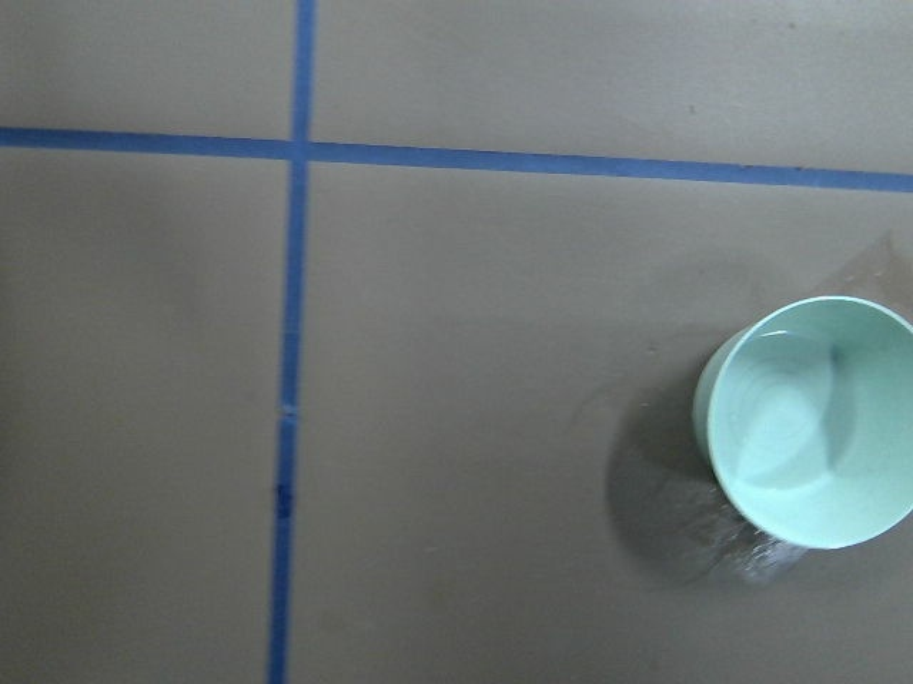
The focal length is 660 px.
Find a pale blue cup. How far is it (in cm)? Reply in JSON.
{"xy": [803, 399], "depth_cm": 35.8}
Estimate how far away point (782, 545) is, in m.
0.36
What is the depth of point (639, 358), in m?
0.35
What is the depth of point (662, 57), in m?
0.35
